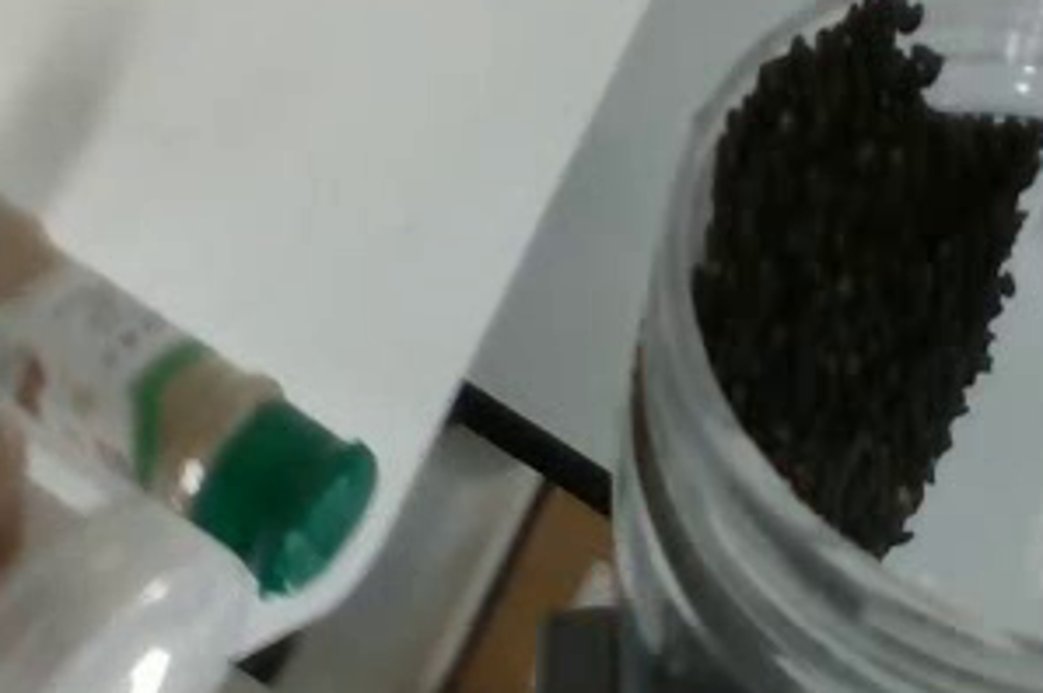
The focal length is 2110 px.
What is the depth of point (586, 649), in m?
0.176
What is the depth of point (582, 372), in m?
1.109
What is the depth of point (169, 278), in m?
0.547
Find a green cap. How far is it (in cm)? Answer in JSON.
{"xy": [285, 495], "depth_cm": 42.7}
